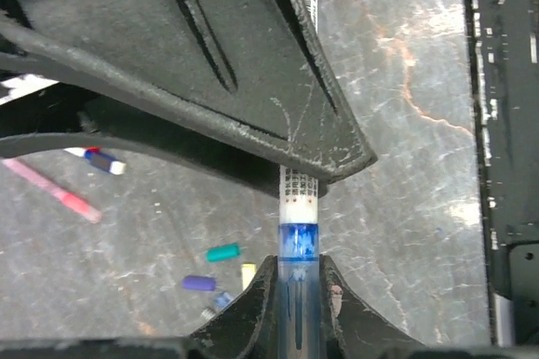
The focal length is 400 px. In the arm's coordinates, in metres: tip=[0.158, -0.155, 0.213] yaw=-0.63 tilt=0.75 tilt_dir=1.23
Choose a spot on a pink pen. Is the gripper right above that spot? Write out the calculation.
Pink pen: pixel (70, 199)
Spot straight below the gripper: (362, 196)
Gap right in the image ≈ -0.287 m
Gap up in the image ≈ -0.009 m
Image right, in the arm's axes = (cos(yaw), sin(yaw)) = (cos(-0.63), sin(-0.63)) = (0.808, -0.589)
Image up, in the arm's axes = (-sin(yaw), cos(yaw)) = (0.589, 0.808)
Move = gap right × image right + gap up × image up = -0.287 × (0.808, -0.589) + (-0.009) × (0.589, 0.808) = (-0.237, 0.162) m
Target = tip + move = (0.158, -0.155) + (-0.237, 0.162) = (-0.079, 0.007) m
Distance to move = √((-0.237)² + 0.162²) = 0.287 m
Lined up (within 0.02 m)? 0.287 ≥ 0.02, so no
